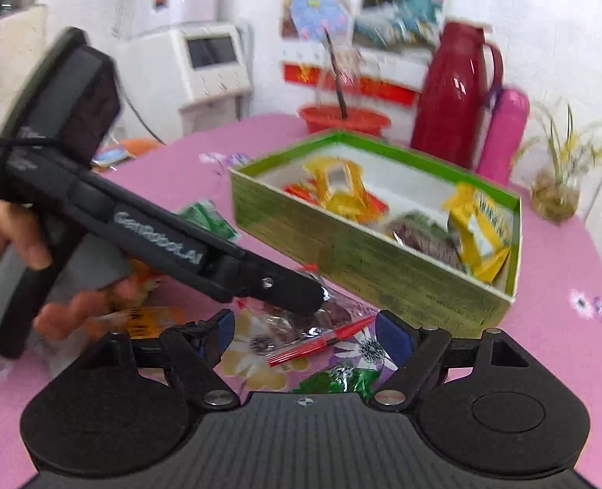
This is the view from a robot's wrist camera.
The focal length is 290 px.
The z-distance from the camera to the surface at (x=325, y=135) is 39cm.
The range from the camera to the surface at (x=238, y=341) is 21cm.
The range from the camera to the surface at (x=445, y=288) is 18cm.
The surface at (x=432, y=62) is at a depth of 42cm.
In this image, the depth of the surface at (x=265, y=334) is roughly 21cm.
